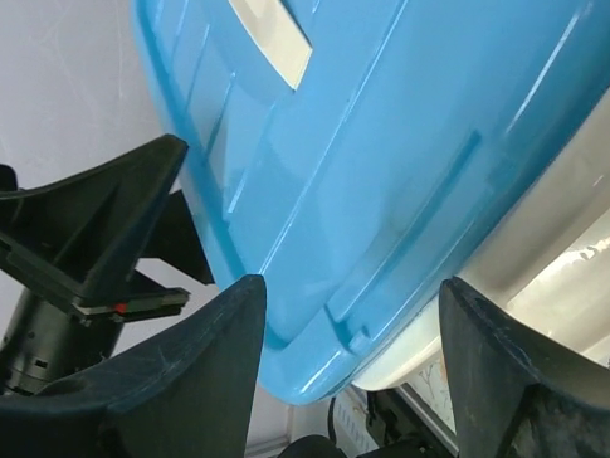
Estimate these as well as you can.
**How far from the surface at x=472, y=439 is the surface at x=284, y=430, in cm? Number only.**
73.7

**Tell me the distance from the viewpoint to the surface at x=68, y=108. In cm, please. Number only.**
53.7

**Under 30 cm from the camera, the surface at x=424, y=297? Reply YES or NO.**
YES.

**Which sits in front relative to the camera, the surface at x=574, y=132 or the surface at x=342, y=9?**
surface at x=574, y=132

